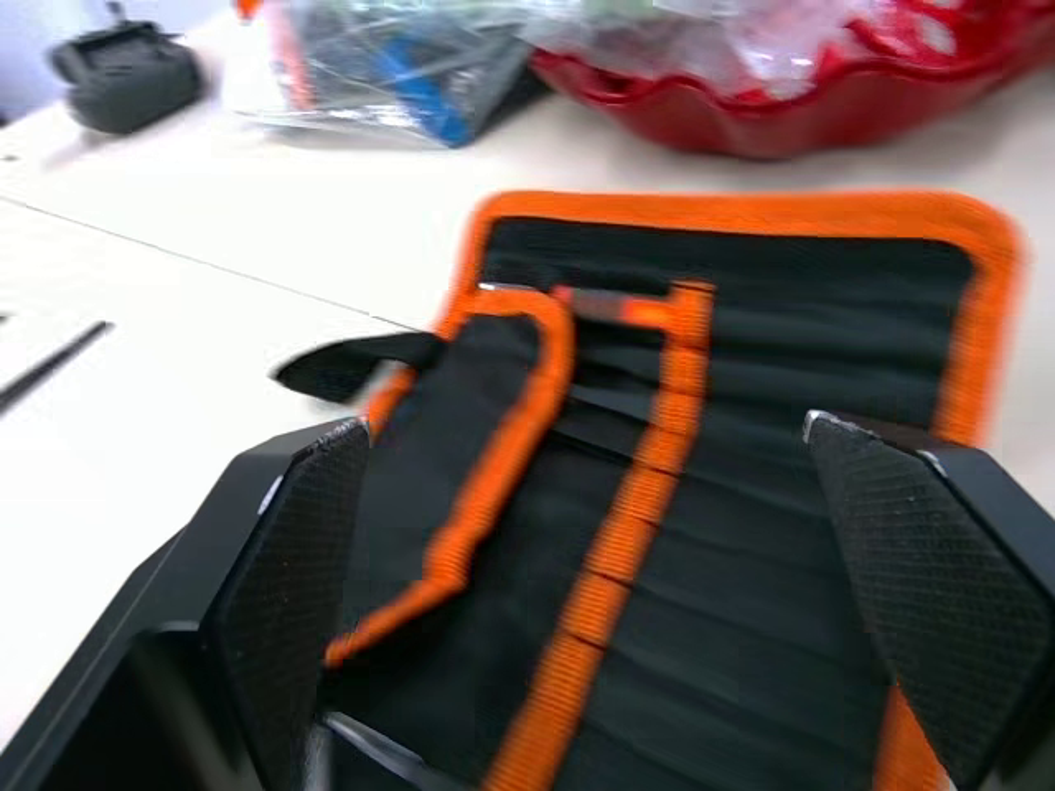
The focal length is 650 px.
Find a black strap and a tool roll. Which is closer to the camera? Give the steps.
Black strap: pixel (332, 371), depth: about 22.1 cm
Tool roll: pixel (599, 600), depth: about 14.9 cm
Depths: 14.9 < 22.1
Closer to the camera: tool roll
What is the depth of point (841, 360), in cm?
16.5
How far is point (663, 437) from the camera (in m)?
0.18
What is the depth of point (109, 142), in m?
0.49
